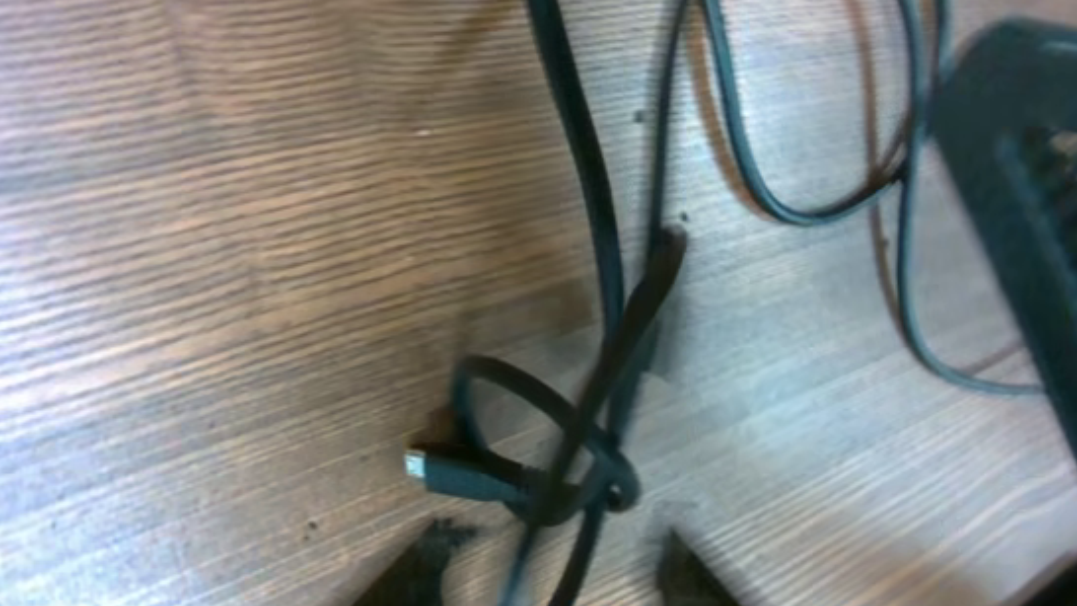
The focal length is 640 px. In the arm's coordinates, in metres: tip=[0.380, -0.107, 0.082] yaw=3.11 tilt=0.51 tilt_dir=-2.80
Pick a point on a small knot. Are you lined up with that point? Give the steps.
Small knot: at (586, 474)
Spot straight below the gripper: (397, 361)
Gap right in the image: about 0.064 m
Gap up in the image: about -0.052 m
Image right, in the arm's axes = (cos(yaw), sin(yaw)) = (cos(3.11), sin(3.11)) = (-1.000, 0.032)
Image up, in the arm's axes = (-sin(yaw), cos(yaw)) = (-0.032, -1.000)
Move = gap right * image right + gap up * image up = 0.064 * (-1.000, 0.032) + (-0.052) * (-0.032, -1.000) = (-0.062, 0.054) m
New position = tip + move = (0.380, -0.107) + (-0.062, 0.054) = (0.318, -0.053) m
Distance to move = sqrt((-0.062)^2 + 0.054^2) = 0.082 m
Lined up (within 0.02 m)? 0.082 >= 0.02, so no
